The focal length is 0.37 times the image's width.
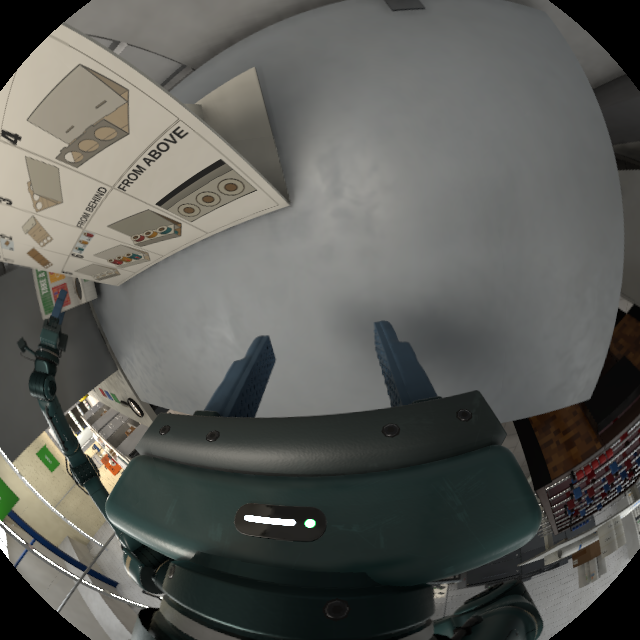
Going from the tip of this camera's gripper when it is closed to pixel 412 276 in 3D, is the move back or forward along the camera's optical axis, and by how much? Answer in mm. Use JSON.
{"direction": "forward", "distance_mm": 66}

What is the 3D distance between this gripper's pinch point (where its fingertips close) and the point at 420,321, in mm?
134

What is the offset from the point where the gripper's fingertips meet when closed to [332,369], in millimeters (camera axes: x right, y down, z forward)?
(14, 48, 141)

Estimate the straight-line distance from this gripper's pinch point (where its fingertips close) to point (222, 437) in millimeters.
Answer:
100

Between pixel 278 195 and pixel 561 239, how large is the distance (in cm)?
30.0

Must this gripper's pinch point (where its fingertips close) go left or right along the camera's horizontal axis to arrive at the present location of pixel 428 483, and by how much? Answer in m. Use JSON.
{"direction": "right", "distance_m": 0.021}

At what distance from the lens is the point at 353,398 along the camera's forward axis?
304 millimetres

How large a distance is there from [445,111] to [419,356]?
0.861 ft

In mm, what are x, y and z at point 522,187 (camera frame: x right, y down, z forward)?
(196, -128, 144)

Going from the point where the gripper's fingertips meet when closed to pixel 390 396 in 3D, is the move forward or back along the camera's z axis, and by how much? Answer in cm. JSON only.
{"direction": "back", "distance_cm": 5.0}

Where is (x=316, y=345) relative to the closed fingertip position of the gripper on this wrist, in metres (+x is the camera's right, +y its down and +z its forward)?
(-0.006, 0.016, 0.132)

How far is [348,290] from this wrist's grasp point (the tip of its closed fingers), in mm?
106

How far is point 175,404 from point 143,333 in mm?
197

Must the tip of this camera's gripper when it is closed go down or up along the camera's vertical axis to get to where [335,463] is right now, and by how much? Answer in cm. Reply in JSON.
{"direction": "down", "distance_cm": 1.9}

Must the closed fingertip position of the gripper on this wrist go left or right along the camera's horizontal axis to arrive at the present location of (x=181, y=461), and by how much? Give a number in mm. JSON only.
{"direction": "left", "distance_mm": 41}

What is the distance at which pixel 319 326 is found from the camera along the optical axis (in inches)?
10.71

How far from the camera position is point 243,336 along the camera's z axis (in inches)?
12.32

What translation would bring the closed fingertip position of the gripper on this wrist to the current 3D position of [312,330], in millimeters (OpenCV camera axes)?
(-10, -2, 125)

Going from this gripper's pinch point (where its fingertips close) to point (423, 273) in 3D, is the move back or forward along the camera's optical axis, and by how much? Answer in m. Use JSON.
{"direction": "forward", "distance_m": 0.062}

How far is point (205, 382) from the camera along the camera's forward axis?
39.1 centimetres
